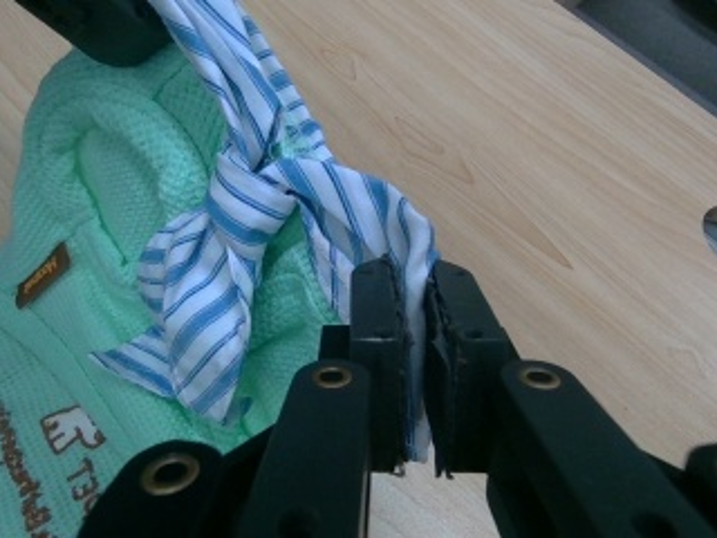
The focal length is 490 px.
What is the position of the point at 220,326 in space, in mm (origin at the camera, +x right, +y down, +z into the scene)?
(-29, 12, 101)

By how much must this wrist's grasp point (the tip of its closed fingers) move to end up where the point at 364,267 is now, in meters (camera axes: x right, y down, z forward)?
(-0.010, -0.007, -0.021)

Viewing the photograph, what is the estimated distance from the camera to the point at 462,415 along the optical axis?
7.4 cm

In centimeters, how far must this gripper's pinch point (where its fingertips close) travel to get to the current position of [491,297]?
14.3

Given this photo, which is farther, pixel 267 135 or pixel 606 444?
pixel 267 135

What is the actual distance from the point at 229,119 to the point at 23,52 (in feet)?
0.854

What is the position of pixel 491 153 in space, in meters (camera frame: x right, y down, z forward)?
(0.079, -0.068, 0.287)

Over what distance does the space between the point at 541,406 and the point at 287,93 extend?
0.254 ft

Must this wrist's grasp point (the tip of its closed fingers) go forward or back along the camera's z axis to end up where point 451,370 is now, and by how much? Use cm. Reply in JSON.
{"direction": "back", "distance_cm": 3.7}

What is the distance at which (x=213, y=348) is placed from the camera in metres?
0.101

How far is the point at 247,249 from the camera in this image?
0.099 metres

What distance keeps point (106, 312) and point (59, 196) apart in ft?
0.136

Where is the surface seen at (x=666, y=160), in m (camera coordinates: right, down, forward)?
(0.195, -0.069, 0.304)

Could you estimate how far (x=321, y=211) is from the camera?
95 millimetres

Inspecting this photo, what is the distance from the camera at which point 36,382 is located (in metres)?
0.190

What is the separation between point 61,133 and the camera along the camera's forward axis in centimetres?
14.5

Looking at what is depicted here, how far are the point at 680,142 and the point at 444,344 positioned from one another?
0.320 metres

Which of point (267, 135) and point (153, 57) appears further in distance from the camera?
point (153, 57)

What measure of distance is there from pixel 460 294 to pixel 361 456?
3.8cm

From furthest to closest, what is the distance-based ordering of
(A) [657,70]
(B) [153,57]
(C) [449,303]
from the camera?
(A) [657,70] → (B) [153,57] → (C) [449,303]

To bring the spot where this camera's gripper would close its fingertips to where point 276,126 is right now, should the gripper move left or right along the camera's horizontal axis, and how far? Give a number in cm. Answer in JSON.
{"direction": "left", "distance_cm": 2.7}

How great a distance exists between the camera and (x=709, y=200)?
0.961 ft

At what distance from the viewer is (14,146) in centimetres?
24.7

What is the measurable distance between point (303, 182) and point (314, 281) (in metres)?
0.021

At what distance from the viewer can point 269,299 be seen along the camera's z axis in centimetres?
11.2

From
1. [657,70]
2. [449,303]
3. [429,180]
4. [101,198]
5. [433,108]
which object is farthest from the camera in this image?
[657,70]

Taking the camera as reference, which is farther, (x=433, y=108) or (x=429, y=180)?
(x=433, y=108)
